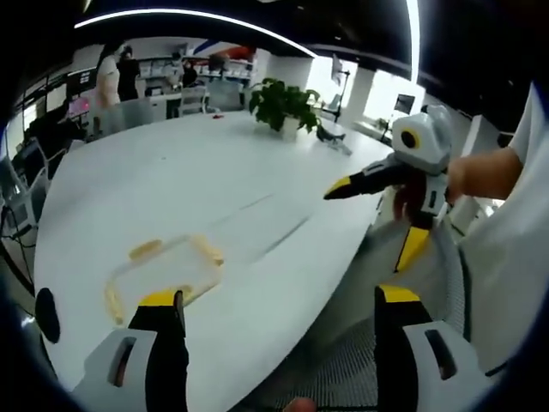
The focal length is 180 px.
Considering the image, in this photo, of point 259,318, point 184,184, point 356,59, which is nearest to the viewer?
point 259,318

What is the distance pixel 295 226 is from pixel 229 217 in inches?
5.34

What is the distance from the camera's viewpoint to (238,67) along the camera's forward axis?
177.07 inches

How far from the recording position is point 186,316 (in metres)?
0.19

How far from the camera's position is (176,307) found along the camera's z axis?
0.245ft

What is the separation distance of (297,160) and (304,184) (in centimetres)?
17.8

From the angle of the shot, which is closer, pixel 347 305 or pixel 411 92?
pixel 347 305

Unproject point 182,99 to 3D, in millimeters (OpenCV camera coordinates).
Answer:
(-1581, -1748, 2290)

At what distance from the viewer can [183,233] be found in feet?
0.97

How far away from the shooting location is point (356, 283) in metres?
0.29

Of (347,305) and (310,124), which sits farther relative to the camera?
(310,124)

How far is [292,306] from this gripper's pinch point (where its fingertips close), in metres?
0.15

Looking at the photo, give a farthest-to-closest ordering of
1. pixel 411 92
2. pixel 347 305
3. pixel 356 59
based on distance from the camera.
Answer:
pixel 356 59, pixel 411 92, pixel 347 305

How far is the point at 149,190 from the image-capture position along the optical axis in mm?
363

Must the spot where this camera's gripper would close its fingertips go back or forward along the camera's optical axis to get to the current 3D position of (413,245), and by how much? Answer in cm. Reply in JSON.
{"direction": "forward", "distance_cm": 2.2}

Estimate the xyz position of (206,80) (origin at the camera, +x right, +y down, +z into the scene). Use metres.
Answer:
(-1.998, -3.478, 3.815)

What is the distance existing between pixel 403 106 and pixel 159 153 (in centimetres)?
341.0

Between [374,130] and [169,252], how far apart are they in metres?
4.35

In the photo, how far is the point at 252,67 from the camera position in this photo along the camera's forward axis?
479.6 cm

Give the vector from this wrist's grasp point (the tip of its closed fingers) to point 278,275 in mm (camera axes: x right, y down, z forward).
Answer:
(1, 57, 150)

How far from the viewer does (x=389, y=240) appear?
0.33m

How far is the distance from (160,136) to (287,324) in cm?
86.6

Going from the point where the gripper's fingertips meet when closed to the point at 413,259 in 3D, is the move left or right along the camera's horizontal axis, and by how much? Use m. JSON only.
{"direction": "right", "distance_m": 0.138}

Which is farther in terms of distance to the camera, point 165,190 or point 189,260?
point 165,190

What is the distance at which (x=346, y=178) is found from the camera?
0.844 ft

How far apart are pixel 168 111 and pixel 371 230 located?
3.19 m

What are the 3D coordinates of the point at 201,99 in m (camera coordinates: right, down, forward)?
(-1.330, -1.841, 2.508)
